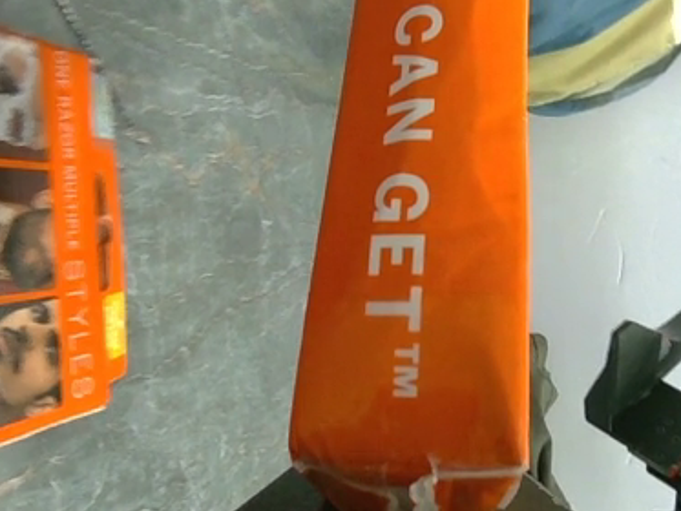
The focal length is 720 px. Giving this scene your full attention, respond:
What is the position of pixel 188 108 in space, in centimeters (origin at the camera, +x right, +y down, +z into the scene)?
(-5.9, -5.7, 29.5)

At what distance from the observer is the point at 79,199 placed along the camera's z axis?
204mm

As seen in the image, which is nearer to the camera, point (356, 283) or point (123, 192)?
point (356, 283)

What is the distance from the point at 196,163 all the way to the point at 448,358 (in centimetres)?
24.6

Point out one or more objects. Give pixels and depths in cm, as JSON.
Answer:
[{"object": "pack", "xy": [415, 194], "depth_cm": 7.6}]

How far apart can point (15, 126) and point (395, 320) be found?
14.5 cm

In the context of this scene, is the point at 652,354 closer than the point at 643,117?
Yes

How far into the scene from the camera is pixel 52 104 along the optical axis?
0.638 ft

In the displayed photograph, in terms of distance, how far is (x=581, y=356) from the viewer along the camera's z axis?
35.32 inches

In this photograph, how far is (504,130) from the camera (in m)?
0.08

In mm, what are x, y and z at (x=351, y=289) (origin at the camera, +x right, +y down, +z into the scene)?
(1, 4, 73)

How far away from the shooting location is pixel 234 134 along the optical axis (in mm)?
328

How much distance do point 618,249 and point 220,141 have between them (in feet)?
2.34

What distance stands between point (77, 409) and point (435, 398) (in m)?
0.16

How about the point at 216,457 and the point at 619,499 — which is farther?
the point at 619,499

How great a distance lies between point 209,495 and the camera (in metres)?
0.31

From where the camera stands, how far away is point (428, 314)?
0.07 meters

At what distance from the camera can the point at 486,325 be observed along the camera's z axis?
69mm
